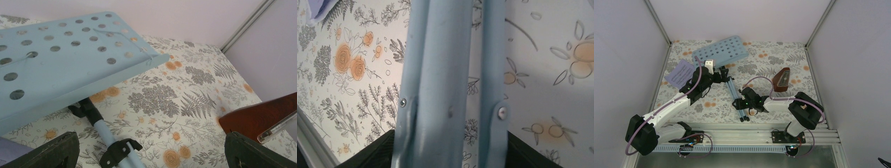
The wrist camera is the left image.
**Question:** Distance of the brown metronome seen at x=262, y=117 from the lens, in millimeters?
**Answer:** I'd estimate 362 mm.

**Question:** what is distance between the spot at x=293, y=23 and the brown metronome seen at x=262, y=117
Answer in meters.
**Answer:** Looks like 0.462 m.

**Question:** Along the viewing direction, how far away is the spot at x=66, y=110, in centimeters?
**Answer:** I'd estimate 31.3 cm.

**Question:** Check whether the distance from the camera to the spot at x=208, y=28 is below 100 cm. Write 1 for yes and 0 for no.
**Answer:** 1

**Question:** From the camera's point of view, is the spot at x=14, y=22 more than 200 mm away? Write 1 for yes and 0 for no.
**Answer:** 1

